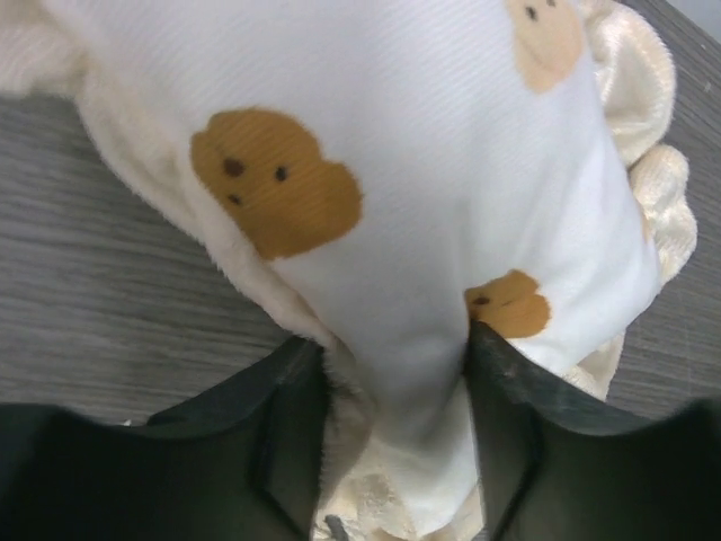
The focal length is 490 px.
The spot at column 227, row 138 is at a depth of 9.3 cm.
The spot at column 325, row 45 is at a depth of 8.8 cm.
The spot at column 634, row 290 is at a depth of 15.1 cm.
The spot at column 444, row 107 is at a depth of 9.6 cm.
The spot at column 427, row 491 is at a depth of 13.6 cm.
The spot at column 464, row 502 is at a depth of 14.6 cm.
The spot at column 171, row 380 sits 14.7 cm from the camera.
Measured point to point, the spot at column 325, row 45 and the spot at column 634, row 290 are 12.4 cm apart.
